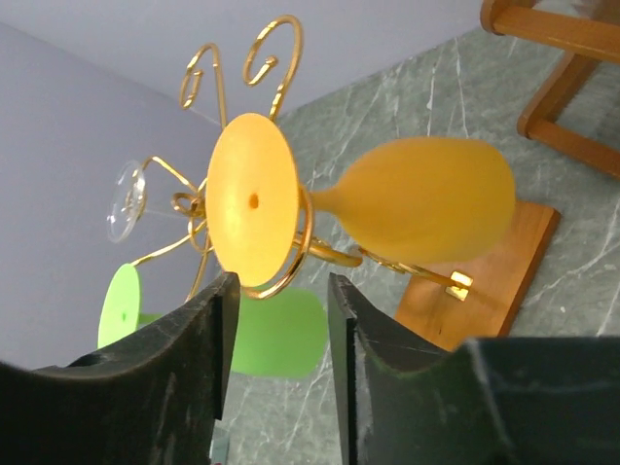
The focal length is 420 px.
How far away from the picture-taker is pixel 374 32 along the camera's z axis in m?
0.594

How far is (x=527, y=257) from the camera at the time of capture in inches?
16.28

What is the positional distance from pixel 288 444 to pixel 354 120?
1.652ft

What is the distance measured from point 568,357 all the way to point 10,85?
881mm

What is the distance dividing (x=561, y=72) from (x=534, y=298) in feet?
0.728

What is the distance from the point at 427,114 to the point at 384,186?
0.387 meters

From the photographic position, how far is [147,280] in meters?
0.821

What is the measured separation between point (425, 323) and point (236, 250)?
1.126 feet

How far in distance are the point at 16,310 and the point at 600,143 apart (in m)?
0.833

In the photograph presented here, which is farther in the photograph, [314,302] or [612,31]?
[314,302]

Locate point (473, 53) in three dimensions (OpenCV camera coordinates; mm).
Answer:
(209, -228, 540)

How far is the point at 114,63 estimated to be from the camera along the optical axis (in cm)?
78.0

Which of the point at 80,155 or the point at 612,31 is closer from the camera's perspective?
the point at 612,31

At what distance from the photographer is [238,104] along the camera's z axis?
2.824 ft

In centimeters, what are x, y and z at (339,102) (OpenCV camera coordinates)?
(4.9, -22.1, 71.9)

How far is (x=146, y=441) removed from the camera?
0.204ft

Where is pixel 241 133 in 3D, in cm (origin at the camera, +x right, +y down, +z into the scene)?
(-3.1, -4.5, 19.0)

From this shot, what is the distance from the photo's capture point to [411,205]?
22.9cm

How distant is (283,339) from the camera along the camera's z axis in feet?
1.131

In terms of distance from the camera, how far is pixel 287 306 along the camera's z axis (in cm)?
35.8

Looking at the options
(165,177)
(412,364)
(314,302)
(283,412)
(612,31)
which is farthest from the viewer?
(165,177)

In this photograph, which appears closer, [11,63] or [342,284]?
[342,284]

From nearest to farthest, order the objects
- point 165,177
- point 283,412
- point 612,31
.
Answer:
1. point 612,31
2. point 283,412
3. point 165,177
